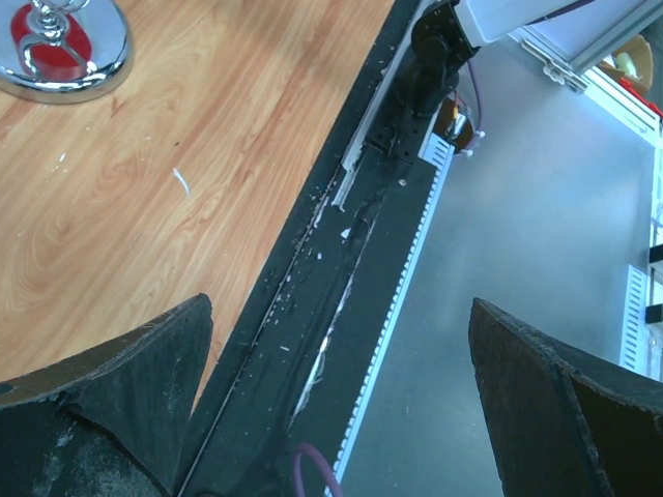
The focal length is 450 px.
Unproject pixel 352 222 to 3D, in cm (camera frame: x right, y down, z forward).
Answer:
(2.5, -3.0, 51.2)

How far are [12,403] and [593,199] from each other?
0.780 metres

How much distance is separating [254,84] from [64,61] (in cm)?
18.9

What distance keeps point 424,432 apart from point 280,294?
8.21 inches

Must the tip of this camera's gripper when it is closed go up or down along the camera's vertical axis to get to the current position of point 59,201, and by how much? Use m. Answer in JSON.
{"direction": "up", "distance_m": 0.061}

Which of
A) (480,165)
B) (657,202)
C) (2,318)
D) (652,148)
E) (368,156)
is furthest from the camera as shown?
(652,148)

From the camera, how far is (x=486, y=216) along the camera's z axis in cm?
59.2

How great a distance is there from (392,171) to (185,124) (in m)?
0.244

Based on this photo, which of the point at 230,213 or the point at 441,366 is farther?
the point at 441,366

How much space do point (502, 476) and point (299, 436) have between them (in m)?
0.332

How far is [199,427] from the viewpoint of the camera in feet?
1.284

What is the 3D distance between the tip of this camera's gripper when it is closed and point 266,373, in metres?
0.300

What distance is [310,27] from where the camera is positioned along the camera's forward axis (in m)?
0.579

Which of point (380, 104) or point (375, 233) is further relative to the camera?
point (380, 104)

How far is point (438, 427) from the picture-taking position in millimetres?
472

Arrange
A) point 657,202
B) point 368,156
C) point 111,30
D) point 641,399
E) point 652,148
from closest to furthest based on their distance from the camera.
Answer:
point 641,399 → point 111,30 → point 368,156 → point 657,202 → point 652,148

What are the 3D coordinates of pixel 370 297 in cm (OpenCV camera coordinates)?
(4.3, 5.4, 48.9)

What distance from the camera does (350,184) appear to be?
1.730 feet

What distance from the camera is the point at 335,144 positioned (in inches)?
21.25

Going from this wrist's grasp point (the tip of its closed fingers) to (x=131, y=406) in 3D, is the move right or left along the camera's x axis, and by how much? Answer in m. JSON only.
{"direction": "left", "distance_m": 0.044}

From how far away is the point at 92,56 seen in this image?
0.439m

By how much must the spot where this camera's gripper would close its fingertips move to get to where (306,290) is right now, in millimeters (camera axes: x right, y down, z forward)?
(-28, 25, 317)

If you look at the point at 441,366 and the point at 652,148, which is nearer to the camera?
the point at 441,366

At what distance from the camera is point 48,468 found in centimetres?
6.7

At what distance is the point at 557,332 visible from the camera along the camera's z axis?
57.5cm

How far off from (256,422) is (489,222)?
1.265 ft

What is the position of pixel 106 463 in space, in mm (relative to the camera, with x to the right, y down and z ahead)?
(-42, 40, 83)
